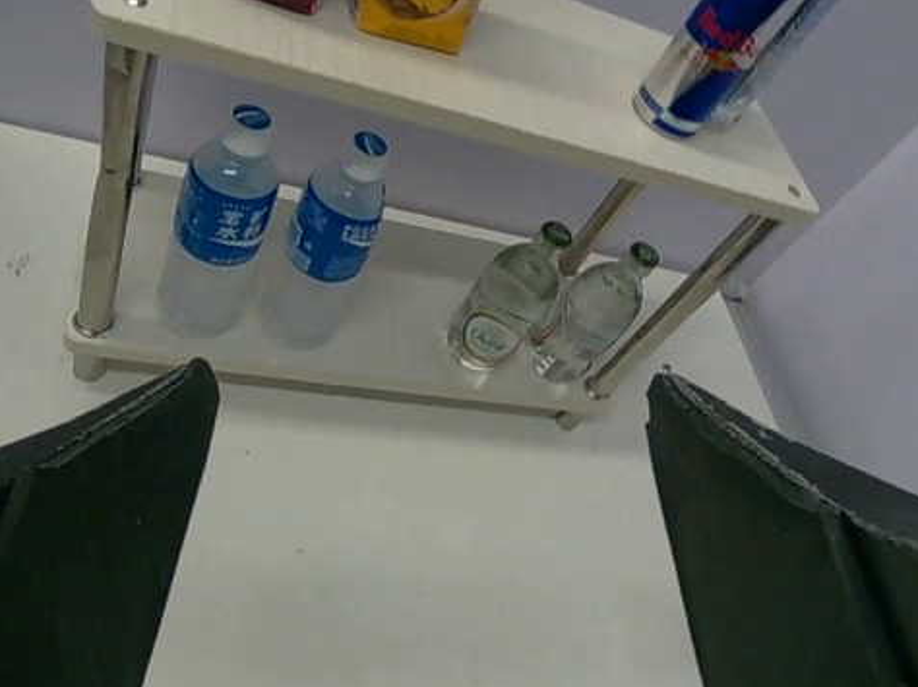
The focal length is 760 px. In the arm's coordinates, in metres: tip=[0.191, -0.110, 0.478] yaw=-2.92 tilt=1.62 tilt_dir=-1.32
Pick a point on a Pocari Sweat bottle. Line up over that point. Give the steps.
Pocari Sweat bottle: pixel (227, 194)
Going straight down, the gripper lands: below the picture
Gap right in the picture ~ -0.051 m
Gap up in the picture ~ 0.296 m
Picture right, in the arm's axes = (cos(yaw), sin(yaw)) = (cos(-2.92), sin(-2.92)) = (-0.976, -0.220)
Picture up, in the arm's axes = (-sin(yaw), cos(yaw)) = (0.220, -0.976)
Move = gap right * picture right + gap up * picture up = -0.051 * (-0.976, -0.220) + 0.296 * (0.220, -0.976) = (0.115, -0.278) m
New position = tip + move = (0.191, -0.110) + (0.115, -0.278) = (0.306, -0.388) m
Distance to move = sqrt(0.115**2 + (-0.278)**2) = 0.301 m
Already lined up (within 0.02 m)? 0.301 >= 0.02, so no
